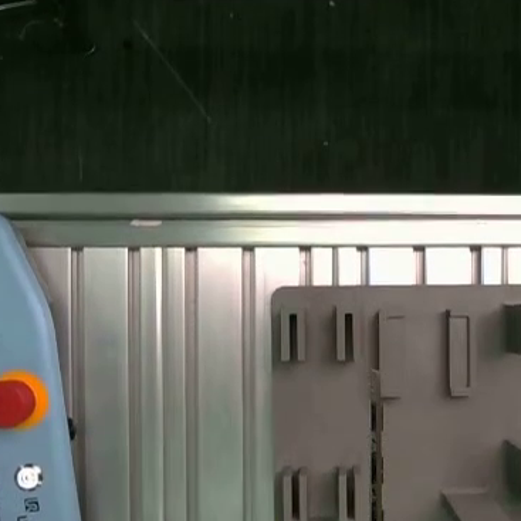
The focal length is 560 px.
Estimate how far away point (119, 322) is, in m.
0.387
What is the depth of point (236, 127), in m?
1.198
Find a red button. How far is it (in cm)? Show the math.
Position in the image: (7, 402)
Edges: (8, 379), (8, 428)
Span in the image = 428 - 379 = 49 px
True span ≈ 2.9 cm
Distance from the camera = focal length · true span / span in the image = 560 · 2.9 / 49 = 33.1 cm
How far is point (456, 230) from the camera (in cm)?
39.3
